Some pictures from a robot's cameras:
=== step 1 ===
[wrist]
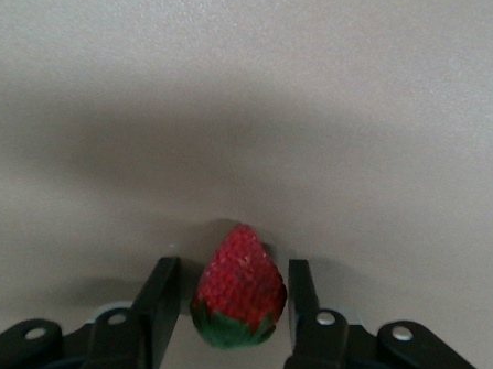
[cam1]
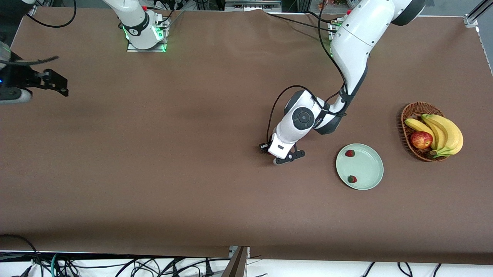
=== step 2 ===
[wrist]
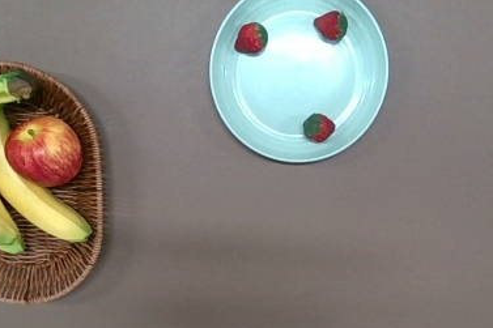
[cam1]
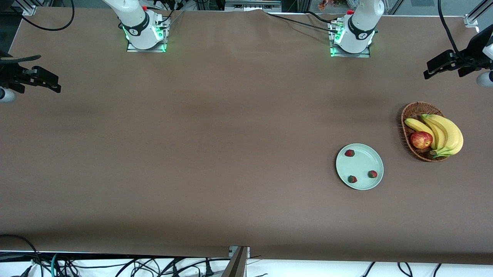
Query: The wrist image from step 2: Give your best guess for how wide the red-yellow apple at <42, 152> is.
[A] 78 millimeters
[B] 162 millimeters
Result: [A]
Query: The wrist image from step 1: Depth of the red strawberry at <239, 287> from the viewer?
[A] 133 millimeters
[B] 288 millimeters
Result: [A]
